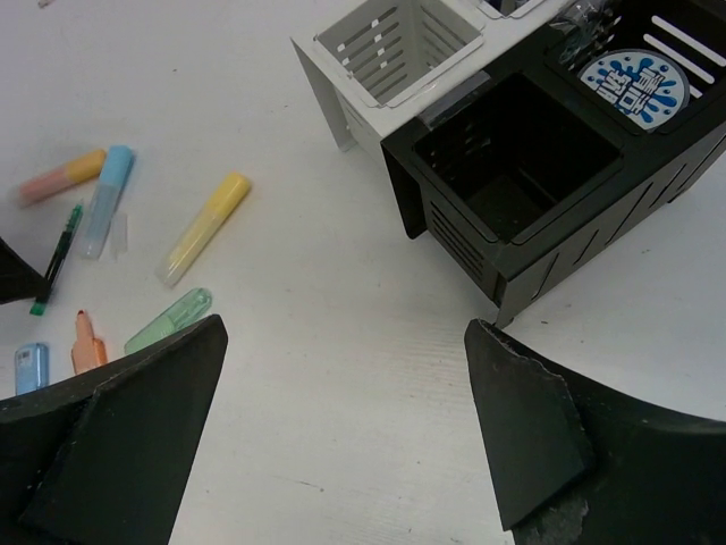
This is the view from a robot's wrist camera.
Input: How far back is the spot at pixel [470, 503] relative to the spot at pixel [564, 149], as seen by the camera, in inches?
Output: Approx. 1.7 in.
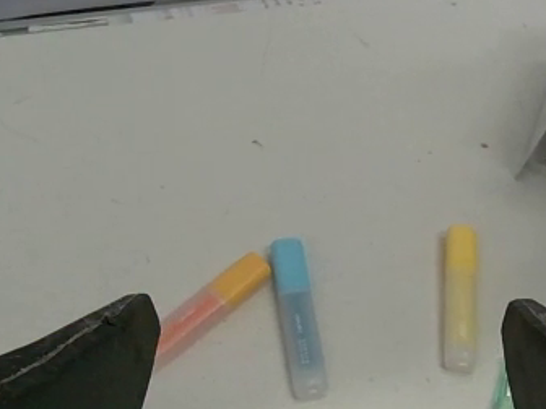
Input: How far back is the spot at pixel [96, 13] relative to the spot at pixel [316, 351], as seen by the camera, in inches?
Output: Approx. 8.8 in.
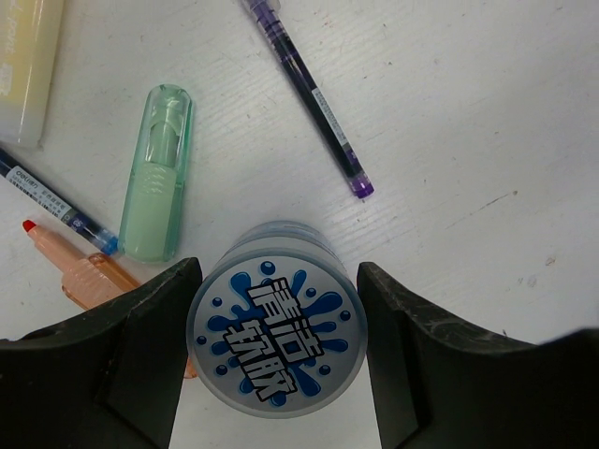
Input: How far back is the spot at pixel [226, 419] relative to the spot at pixel [271, 65], as seen by the camera, in inches?
Output: Approx. 1.5 in.
